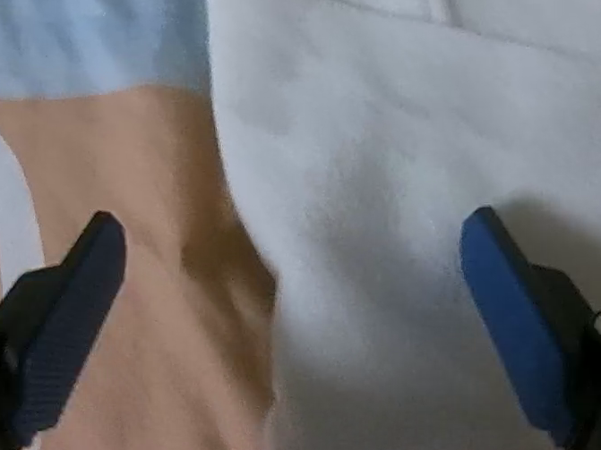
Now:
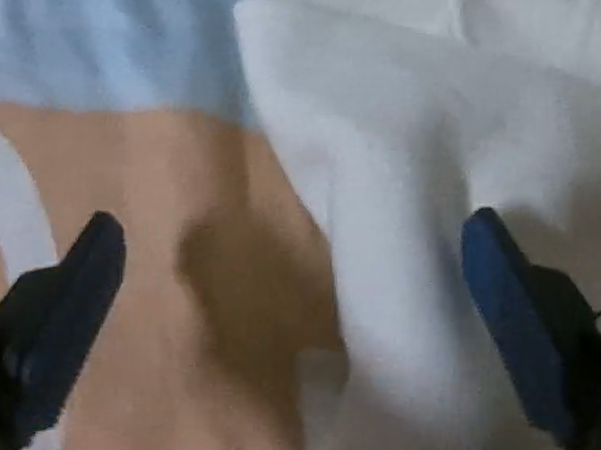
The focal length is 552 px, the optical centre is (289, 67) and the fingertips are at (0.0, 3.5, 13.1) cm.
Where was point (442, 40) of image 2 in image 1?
[409, 2]
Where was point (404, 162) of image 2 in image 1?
[377, 129]
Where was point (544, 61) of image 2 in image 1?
[528, 2]
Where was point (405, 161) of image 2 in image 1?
[378, 128]
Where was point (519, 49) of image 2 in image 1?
out of view
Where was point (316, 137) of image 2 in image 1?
[281, 109]
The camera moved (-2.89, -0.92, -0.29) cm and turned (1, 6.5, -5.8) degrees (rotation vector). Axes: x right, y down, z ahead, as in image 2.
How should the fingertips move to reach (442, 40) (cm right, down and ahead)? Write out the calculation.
In image 1: (409, 2)
Lens distortion: small
With the camera's turn undone = (409, 2) rotated by (-1, -6.5, 5.8) degrees = (350, 22)
Shift in x = 350 - 442 = -92 px
Pixels from centre = 350 - 289 = 61 px
Depth = (focal length * move right - pixels from centre * move ahead) / shift = (552 * (-2.89) - 61 * (-0.29)) / (-92) = (-1595.28 - (-17.69)) / (-92) = -1577.59 / (-92) = 17.1 cm
Right of the camera = (x - centre x) * depth / focal length = (442 - 289) * 17.1 / 552 = 4.7 cm
Down from the camera = (y - centre y) * depth / focal length = (40 - 67) * 17.1 / 552 = -0.8 cm
From the fingertips = (right, down, depth) - fingertips = (4.7, -0.8, 17.1) - (0.0, 3.5, 13.1) = (4.7, -4.3, 4.0) cm
Between the fingers? no
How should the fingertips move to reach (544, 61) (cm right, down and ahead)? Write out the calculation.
In image 1: (528, 2)
Lens distortion: large, but it has little effect on this depth
With the camera's turn undone = (528, 2) rotated by (-1, -6.5, 5.8) degrees = (461, 35)
Shift in x = 461 - 544 = -83 px
Pixels from centre = 461 - 289 = 172 px
Depth = (focal length * move right - pixels from centre * move ahead) / shift = (552 * (-2.89) - 172 * (-0.29)) / (-83) = (-1595.28 - (-49.88)) / (-83) = -1545.4 / (-83) = 18.6 cm
Right of the camera ≈ 9.3 cm
Down from the camera ≈ -0.2 cm
From the fingertips = (right, down, depth) - fingertips = (9.3, -0.2, 18.6) - (0.0, 3.5, 13.1) = (9.3, -3.7, 5.5) cm
Between the fingers? no
